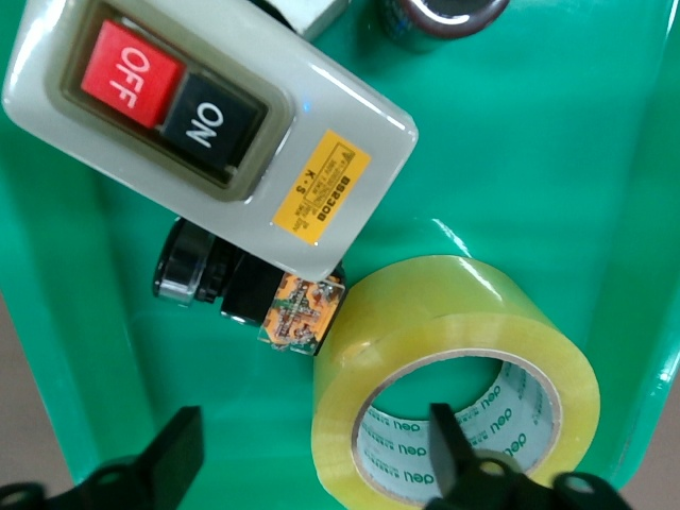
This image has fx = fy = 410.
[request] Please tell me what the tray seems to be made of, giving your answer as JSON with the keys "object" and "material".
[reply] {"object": "tray", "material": "plastic"}
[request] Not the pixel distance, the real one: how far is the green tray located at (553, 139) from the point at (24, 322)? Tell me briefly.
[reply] roughly 20.7 centimeters
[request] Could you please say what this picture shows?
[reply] A switch box, a roll of tape and a few other small items lie in a tray, with black gripper fingers at the lower edge.
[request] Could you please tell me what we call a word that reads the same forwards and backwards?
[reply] A palindrome.
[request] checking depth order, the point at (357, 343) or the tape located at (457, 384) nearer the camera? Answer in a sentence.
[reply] The point at (357, 343) is closer.
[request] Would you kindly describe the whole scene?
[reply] A glossy green tray, seen from above, holds a grey switch box with red OFF and black ON buttons, and a roll of clear yellowish tape. Beside the box is a small black part with a transparent section, and other items are partly visible at the top edge. Two black gripper fingers reach in from the bottom of the view.
